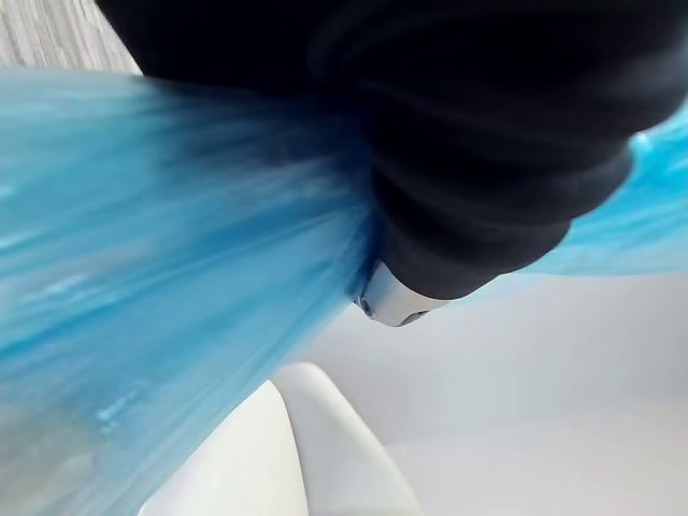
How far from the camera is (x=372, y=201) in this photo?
0.085m

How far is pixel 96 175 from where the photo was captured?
0.198 ft

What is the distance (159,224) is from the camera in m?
0.067

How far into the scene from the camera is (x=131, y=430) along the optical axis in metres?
0.075

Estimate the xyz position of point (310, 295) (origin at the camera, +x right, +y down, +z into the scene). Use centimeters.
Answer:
(-1.2, 0.8, 9.3)

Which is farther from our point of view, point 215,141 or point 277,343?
point 277,343

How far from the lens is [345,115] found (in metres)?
0.074

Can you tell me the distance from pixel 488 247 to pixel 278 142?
0.050m

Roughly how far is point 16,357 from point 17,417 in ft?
0.038

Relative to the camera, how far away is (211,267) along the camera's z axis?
74 millimetres

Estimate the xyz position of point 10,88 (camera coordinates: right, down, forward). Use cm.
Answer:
(-5.6, -2.9, 5.2)

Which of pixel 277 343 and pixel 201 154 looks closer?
pixel 201 154

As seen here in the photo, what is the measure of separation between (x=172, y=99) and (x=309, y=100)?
0.026 m

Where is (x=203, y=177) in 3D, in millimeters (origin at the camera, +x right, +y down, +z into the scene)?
(-31, -19, 68)

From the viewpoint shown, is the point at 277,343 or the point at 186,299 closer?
the point at 186,299

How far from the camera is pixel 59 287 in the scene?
0.062 meters

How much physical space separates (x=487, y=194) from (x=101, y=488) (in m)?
0.103

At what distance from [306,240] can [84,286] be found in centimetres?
4.6

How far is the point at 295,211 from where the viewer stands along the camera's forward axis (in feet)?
0.259

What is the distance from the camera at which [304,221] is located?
81 mm

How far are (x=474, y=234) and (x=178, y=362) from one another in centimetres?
7.2
